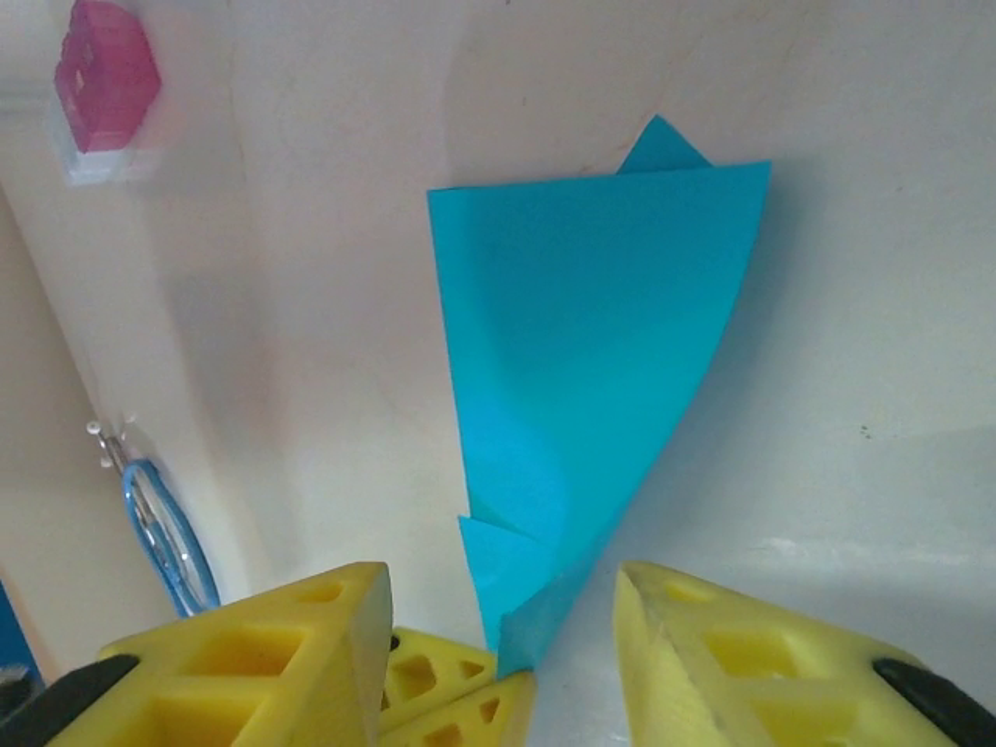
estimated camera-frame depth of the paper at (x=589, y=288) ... 14 cm.
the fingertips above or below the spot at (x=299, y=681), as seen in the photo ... Above.
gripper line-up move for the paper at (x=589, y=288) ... Right by 2 cm / up by 3 cm.
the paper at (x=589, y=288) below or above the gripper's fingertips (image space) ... Above.
